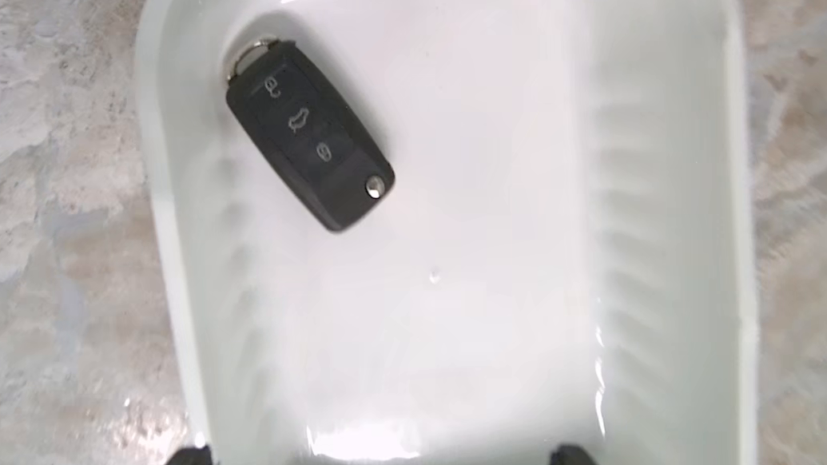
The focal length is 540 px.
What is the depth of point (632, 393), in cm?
21.2
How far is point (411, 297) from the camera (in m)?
0.21
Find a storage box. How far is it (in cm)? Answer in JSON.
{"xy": [733, 174], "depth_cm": 15.9}
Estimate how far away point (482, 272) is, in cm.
21.0
